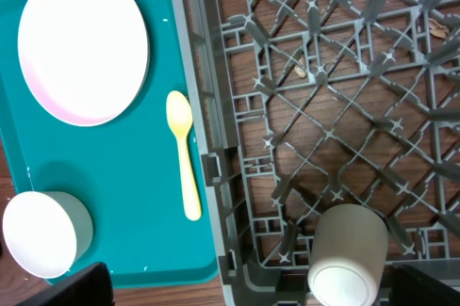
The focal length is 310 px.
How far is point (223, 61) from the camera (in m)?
0.330
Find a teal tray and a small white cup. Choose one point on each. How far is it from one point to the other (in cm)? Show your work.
Teal tray: at (108, 163), depth ≈ 41.1 cm
Small white cup: at (48, 225), depth ≈ 40.1 cm
Offset in the image plane ≈ 11.2 cm
Depth offset = 41.1 - 40.1 = 1.0 cm
Distance = sqrt(offset in the image plane^2 + depth offset^2) = sqrt(11.2^2 + 1.0^2) = 11.2 cm
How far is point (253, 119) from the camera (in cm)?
34.7
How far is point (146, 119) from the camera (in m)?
0.389
